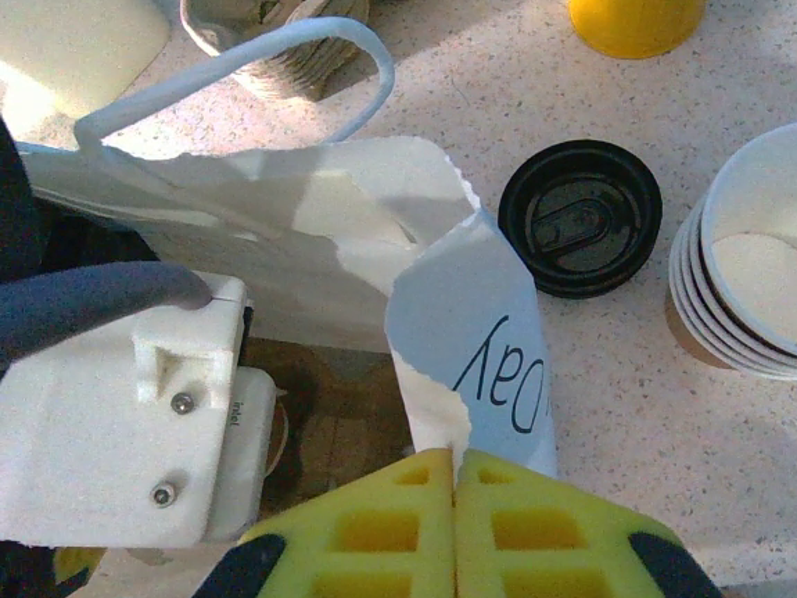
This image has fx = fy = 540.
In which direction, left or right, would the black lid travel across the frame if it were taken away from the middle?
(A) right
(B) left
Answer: (A)
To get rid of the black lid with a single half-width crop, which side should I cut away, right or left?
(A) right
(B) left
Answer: (A)
